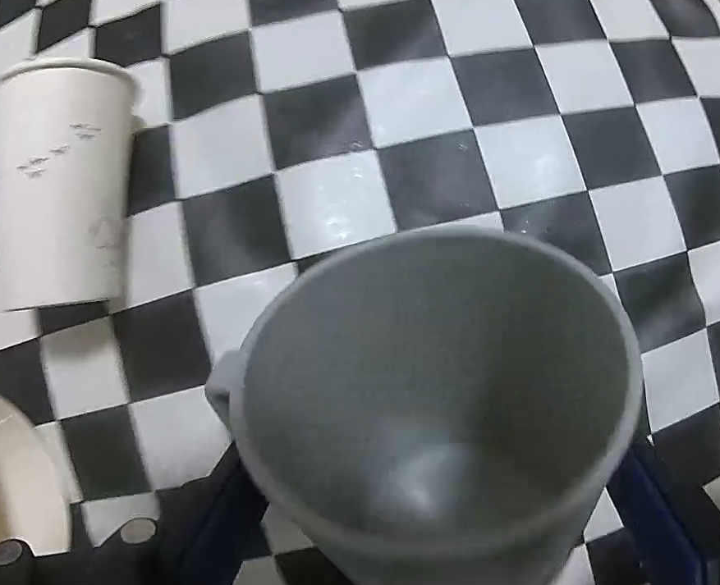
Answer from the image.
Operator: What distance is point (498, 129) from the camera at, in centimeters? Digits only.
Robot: 21.2
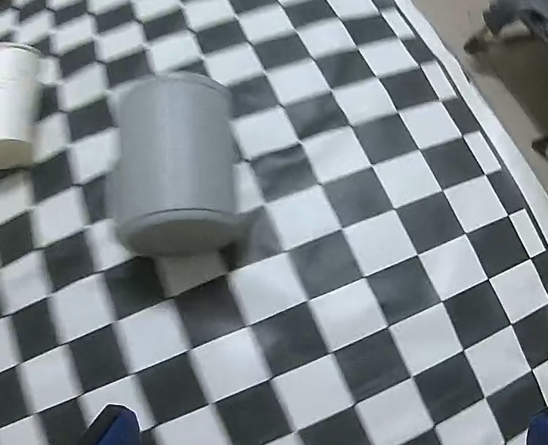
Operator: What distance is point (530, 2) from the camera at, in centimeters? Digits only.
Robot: 103.1
